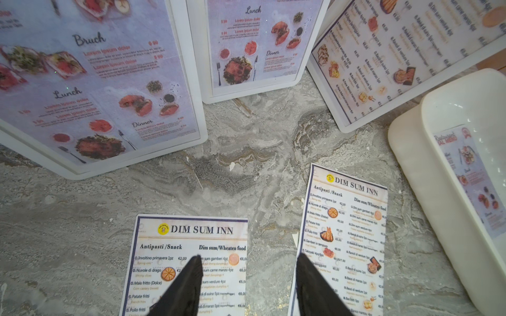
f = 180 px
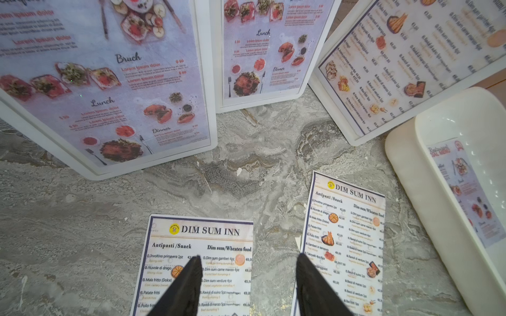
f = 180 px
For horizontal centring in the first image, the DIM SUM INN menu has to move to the left.
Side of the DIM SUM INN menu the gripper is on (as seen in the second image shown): left
